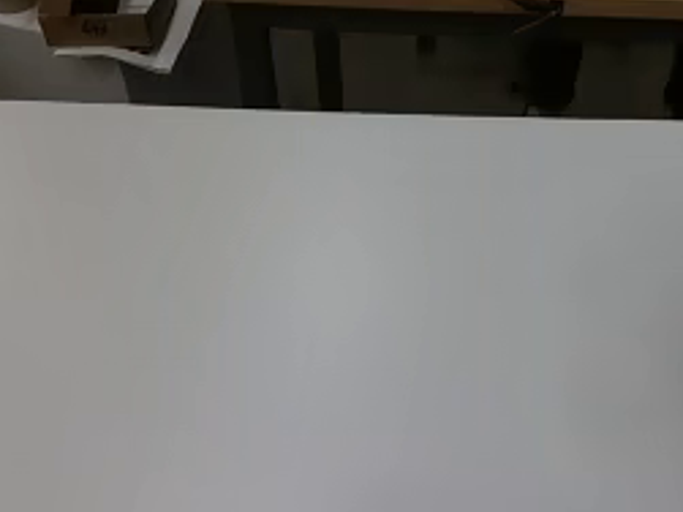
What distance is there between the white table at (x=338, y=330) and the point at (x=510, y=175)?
8.5 in.

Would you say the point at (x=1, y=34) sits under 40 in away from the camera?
No.

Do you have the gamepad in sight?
No.

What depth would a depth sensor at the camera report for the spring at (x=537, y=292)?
This photo doesn't show any spring.

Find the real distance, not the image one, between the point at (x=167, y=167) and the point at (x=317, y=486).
13.7 in.

